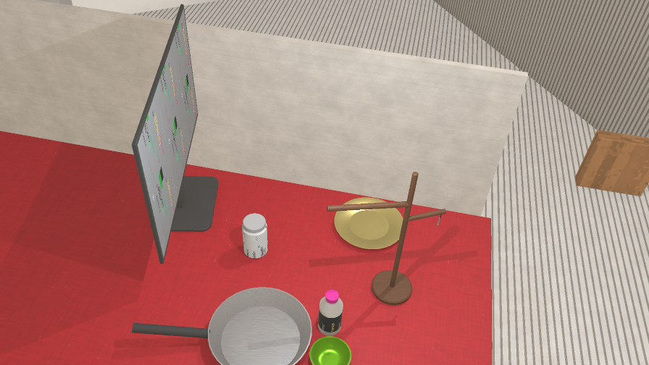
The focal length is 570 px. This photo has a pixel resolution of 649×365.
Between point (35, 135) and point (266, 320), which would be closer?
point (266, 320)

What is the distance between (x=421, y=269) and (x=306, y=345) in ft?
1.312

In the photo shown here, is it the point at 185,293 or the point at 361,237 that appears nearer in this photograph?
the point at 185,293

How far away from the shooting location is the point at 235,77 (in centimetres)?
176.7

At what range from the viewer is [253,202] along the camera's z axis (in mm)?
1683

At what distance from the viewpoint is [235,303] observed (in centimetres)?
139.2

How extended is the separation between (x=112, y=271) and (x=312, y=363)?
58.5 cm

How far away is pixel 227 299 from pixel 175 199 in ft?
1.019

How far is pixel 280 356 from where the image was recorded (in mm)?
1319

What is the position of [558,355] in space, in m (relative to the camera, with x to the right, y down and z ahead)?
(0.972, 0.720, 2.371)

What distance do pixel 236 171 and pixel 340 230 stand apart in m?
0.596

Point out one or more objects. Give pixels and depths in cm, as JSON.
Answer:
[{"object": "jar", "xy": [255, 235], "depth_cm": 146.2}, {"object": "bottle", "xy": [330, 313], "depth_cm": 130.9}, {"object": "plate", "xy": [369, 225], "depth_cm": 163.1}, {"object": "pan", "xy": [250, 329], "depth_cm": 136.8}]

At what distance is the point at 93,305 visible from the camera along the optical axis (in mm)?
1400

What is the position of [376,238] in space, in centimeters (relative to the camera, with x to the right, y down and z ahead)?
(14.5, 15.7, 159.6)

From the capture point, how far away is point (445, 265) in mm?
1543

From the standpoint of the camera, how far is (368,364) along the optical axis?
1.319 m

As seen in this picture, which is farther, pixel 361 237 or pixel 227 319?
pixel 361 237

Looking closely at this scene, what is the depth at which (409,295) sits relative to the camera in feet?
4.759
